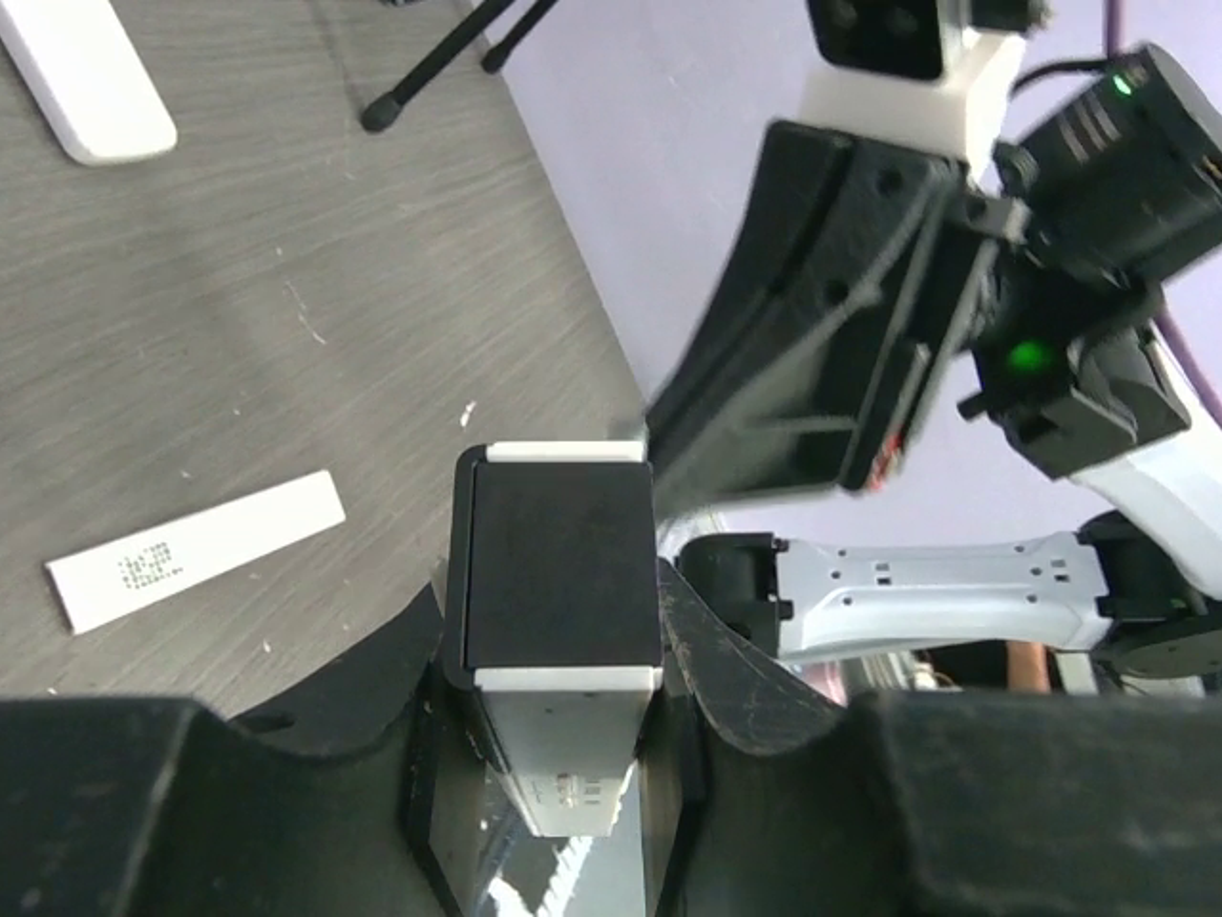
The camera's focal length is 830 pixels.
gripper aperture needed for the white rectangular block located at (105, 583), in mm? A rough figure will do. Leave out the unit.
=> 27
